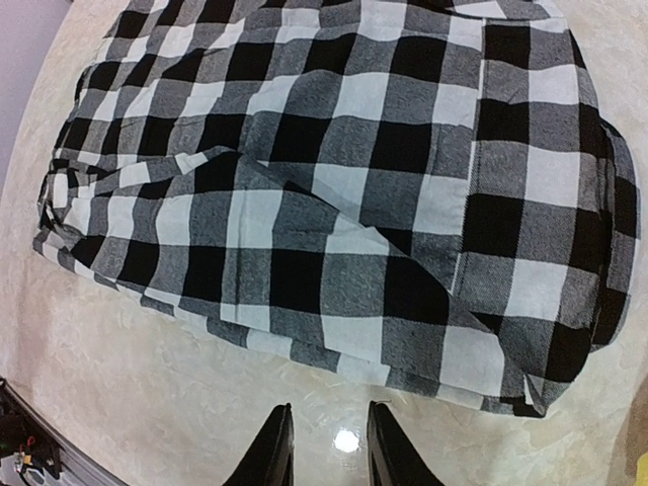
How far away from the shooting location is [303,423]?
239 mm

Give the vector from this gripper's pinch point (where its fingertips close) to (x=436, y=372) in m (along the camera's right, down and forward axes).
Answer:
(0.066, 0.026, 0.098)

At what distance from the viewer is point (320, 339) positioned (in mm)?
222

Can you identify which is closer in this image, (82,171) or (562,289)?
(562,289)

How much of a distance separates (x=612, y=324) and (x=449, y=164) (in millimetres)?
160

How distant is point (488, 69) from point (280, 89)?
16.5cm

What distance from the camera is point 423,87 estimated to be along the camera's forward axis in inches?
9.38

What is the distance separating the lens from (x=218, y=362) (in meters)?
0.262

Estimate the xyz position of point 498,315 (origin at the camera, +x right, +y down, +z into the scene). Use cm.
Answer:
(11.4, 4.9, 20.5)

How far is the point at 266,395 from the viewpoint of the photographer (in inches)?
9.77

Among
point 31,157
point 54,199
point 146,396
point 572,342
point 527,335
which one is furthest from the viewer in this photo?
point 31,157

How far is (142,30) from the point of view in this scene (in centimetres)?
33.6

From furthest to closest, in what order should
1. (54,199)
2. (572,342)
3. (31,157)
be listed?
(31,157)
(54,199)
(572,342)

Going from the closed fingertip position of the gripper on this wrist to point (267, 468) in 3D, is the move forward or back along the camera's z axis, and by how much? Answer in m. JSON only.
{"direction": "back", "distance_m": 0.032}

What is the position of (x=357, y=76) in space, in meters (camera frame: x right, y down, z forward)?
(0.025, -0.129, 0.249)

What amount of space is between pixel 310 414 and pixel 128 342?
0.625 ft

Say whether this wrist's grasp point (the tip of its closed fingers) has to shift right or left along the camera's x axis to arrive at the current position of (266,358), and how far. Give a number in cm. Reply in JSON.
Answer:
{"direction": "left", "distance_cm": 4.6}

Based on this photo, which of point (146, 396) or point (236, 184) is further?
point (146, 396)

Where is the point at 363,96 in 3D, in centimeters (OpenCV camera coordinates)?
(2.9, -10.9, 24.5)

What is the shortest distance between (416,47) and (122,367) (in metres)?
0.396

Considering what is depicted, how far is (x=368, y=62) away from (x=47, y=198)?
398 mm

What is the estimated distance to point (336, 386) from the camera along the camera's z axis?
0.236 meters

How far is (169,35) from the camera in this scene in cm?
30.6

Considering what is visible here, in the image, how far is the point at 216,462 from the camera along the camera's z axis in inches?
9.96

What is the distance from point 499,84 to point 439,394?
0.750ft

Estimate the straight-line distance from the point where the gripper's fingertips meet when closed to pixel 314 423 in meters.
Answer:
0.167

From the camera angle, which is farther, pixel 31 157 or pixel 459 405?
pixel 31 157
